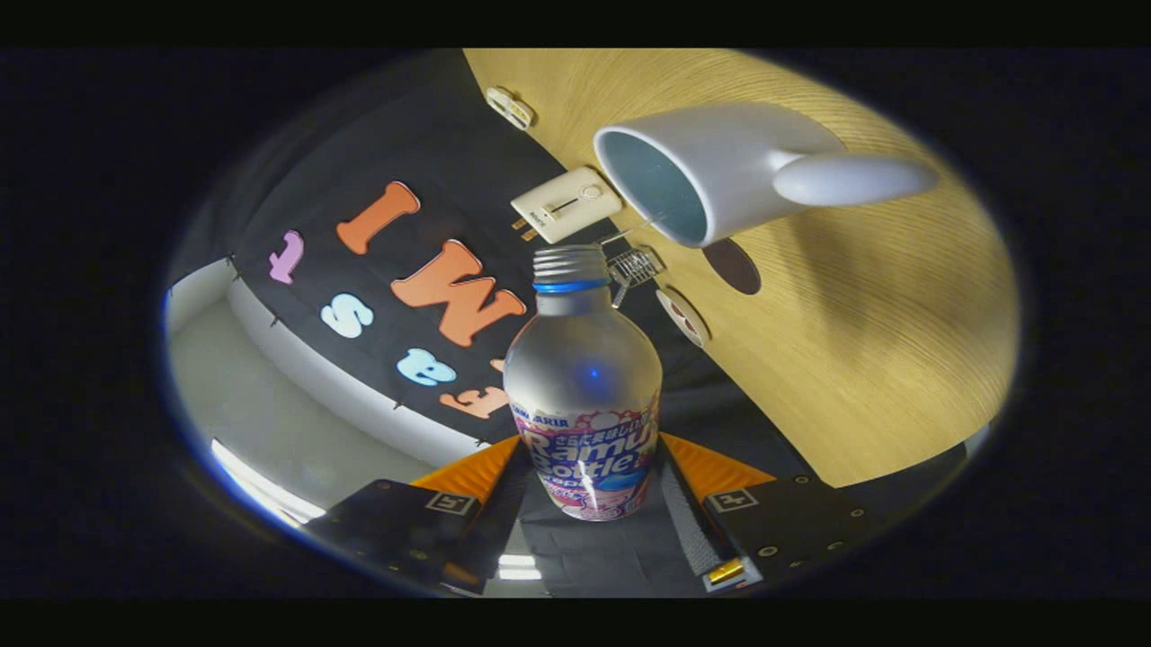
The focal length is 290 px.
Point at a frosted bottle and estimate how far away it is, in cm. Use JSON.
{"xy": [583, 377], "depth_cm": 9.9}
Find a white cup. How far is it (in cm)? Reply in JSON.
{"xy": [710, 171], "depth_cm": 7.4}
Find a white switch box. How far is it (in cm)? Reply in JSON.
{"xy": [565, 205], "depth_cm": 44.3}
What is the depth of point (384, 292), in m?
0.788
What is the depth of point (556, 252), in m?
0.101
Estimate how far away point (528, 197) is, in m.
0.433
